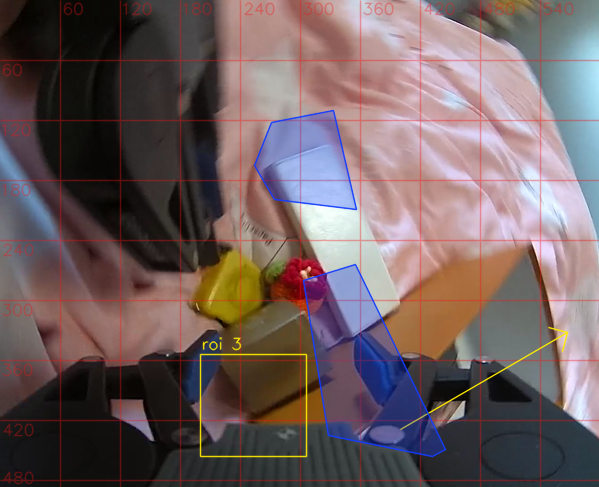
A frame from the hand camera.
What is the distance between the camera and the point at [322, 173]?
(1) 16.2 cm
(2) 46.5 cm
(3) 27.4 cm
(3) 27.4 cm
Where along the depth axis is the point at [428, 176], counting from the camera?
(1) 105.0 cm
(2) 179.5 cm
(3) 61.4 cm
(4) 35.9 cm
(4) 35.9 cm
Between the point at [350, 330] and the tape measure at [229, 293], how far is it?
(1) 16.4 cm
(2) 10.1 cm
(2) 10.1 cm
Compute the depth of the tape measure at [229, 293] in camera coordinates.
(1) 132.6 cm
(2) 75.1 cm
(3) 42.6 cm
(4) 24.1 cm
(4) 24.1 cm
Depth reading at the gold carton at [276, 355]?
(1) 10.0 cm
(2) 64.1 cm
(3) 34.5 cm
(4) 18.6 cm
(4) 18.6 cm
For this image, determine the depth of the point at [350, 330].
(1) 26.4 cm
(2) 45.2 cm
(1) 26.4 cm
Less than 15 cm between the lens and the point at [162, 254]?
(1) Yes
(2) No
(1) Yes
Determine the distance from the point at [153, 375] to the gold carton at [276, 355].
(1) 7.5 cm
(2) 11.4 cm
(2) 11.4 cm
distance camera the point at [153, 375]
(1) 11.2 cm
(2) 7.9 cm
(2) 7.9 cm
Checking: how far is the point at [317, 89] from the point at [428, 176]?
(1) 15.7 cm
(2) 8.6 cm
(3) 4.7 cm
(1) 15.7 cm
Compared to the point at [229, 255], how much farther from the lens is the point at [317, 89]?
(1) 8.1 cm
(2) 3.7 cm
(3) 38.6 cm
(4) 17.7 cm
(1) 8.1 cm
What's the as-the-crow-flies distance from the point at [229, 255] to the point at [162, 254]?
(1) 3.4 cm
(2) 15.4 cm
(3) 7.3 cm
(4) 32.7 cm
(2) 15.4 cm
